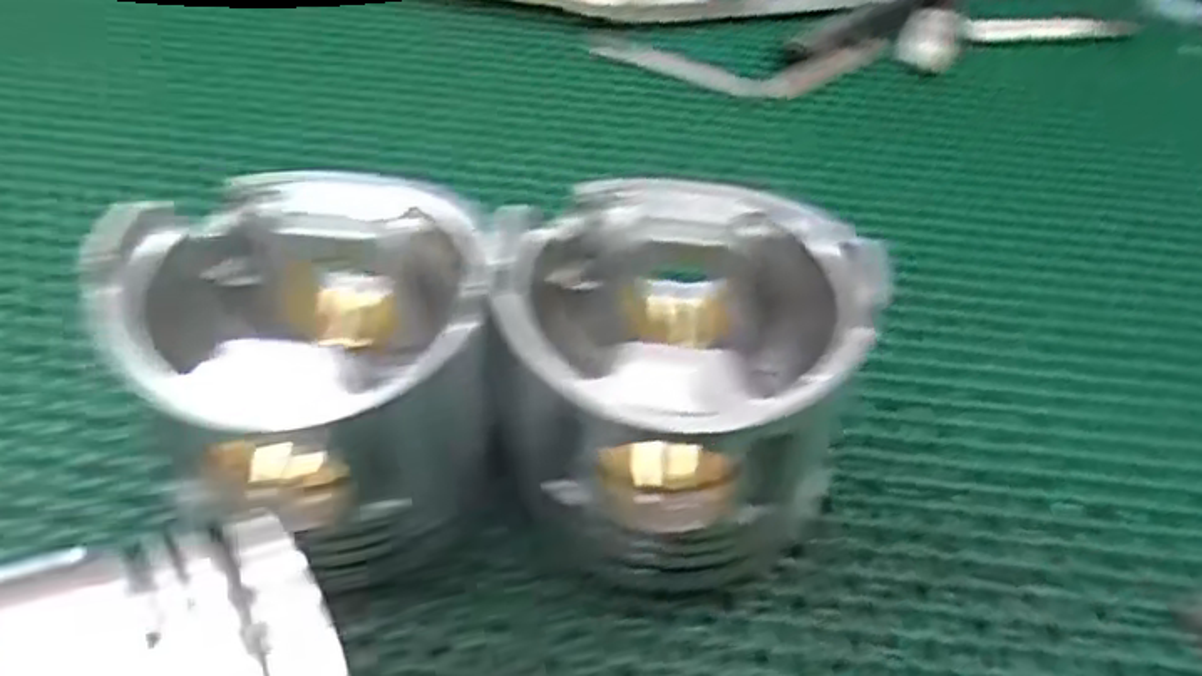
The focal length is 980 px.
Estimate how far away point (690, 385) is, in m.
0.28
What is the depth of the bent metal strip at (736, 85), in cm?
55.9
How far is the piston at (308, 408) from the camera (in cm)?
31.7
